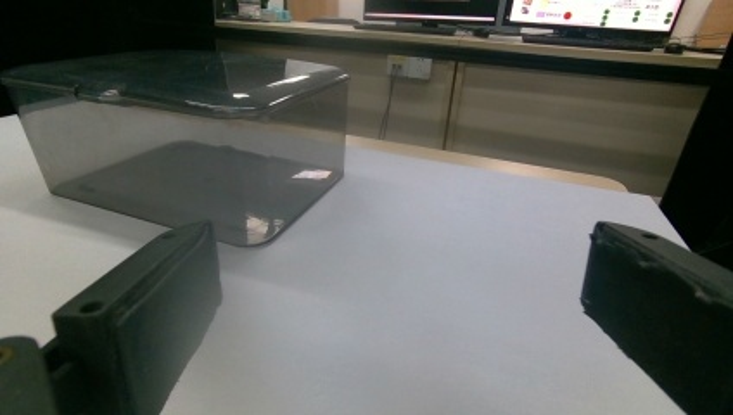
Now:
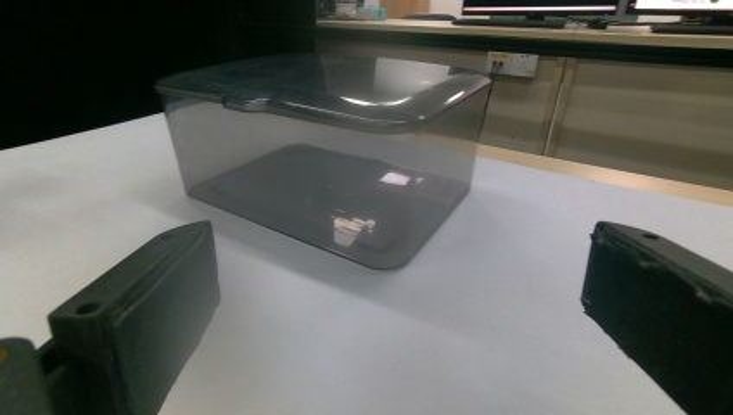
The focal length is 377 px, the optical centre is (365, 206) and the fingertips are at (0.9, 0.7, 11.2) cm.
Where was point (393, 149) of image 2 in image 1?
[242, 134]
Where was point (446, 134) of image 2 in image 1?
[303, 122]
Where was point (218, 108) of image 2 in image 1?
[75, 100]
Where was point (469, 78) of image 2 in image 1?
[328, 73]
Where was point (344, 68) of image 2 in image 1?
[212, 63]
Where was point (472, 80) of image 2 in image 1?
[331, 74]
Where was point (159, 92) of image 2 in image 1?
[5, 84]
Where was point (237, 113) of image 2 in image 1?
[97, 105]
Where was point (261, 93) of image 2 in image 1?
[116, 84]
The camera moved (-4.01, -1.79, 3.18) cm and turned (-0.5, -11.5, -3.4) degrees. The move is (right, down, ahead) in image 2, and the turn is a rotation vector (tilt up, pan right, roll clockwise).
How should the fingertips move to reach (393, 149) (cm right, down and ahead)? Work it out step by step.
Match in image 1: (242, 134)
Lens distortion: small
Corrected for the turn = (242, 134) rotated by (0.5, 11.5, 3.4) degrees = (326, 129)
Shift in x = 326 - 393 = -67 px
Pixels from centre = 326 - 365 = -39 px
Depth = (focal length × move right - pixels from centre × move ahead) / shift = (377 × (-4.01) - (-39) × 3.18) / (-67) = (-1511.77 - (-124.02)) / (-67) = -1387.75 / (-67) = 20.7 cm
Right of the camera = (x - centre x) × depth / focal length = (393 - 365) × 20.7 / 377 = 1.5 cm
Down from the camera = (y - centre y) × depth / focal length = (149 - 206) × 20.7 / 377 = -3.1 cm
From the fingertips = (right, down, depth) - fingertips = (1.5, -3.1, 20.7) - (0.9, 0.7, 11.2) = (0.6, -3.8, 9.5) cm
Is that point where the fingertips would close? no
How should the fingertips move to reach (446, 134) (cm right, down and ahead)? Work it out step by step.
Match in image 1: (303, 122)
Lens distortion: small
Corrected for the turn = (303, 122) rotated by (0.5, 11.5, 3.4) degrees = (384, 118)
Shift in x = 384 - 446 = -62 px
Pixels from centre = 384 - 365 = 19 px
Depth = (focal length × move right - pixels from centre × move ahead) / shift = (377 × (-4.01) - 19 × 3.18) / (-62) = (-1511.77 - 60.42) / (-62) = -1572.19 / (-62) = 25.4 cm
Right of the camera = (x - centre x) × depth / focal length = (446 - 365) × 25.4 / 377 = 5.5 cm
Down from the camera = (y - centre y) × depth / focal length = (134 - 206) × 25.4 / 377 = -4.9 cm
From the fingertips = (right, down, depth) - fingertips = (5.5, -4.9, 25.4) - (0.9, 0.7, 11.2) = (4.6, -5.6, 14.2) cm
Is that point where the fingertips would close? no
